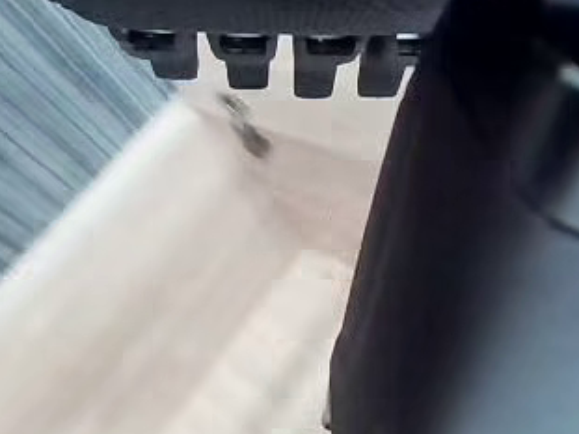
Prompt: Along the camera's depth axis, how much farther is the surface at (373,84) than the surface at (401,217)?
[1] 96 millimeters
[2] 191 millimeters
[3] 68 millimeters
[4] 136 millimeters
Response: 3

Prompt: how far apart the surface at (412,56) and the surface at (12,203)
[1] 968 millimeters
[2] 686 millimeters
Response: 2

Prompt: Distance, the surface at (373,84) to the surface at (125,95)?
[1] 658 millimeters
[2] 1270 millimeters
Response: 1

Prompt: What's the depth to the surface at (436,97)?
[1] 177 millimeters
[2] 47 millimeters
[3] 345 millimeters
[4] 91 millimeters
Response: 2

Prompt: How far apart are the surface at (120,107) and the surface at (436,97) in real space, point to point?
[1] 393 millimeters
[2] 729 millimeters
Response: 2

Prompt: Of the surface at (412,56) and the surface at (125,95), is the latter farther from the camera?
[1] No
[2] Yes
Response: 2

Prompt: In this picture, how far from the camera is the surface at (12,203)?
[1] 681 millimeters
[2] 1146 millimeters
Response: 1

